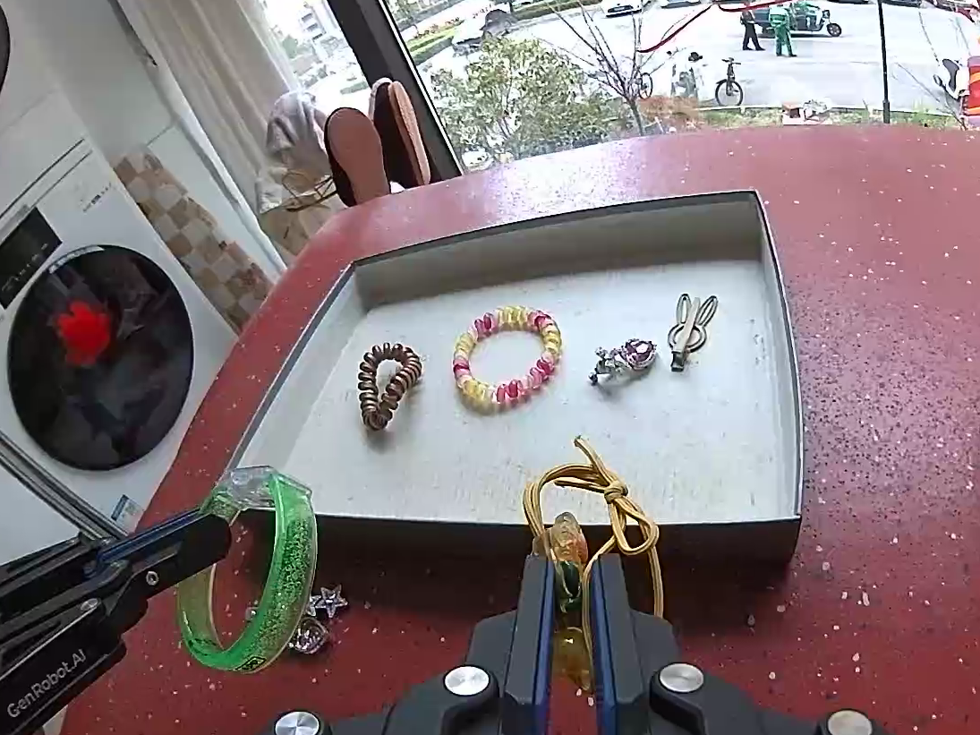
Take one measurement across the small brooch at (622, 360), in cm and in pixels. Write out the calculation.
Actual size: about 3.2 cm
Edges: (594, 369), (656, 351)
Size in pixels = sqrt((656 - 594)^2 + (369 - 351)^2) = 65 px
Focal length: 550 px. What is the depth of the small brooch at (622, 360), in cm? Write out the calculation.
Depth = focal length * actual size / size in pixels = 550 * 3.2 / 65 = 27.1 cm
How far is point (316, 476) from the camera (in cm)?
29.3
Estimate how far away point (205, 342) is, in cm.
114.3
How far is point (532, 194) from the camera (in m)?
0.422
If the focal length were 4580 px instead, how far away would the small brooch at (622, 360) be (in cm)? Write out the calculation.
Depth = focal length * actual size / size in pixels = 4580 * 3.2 / 65 = 225.5 cm
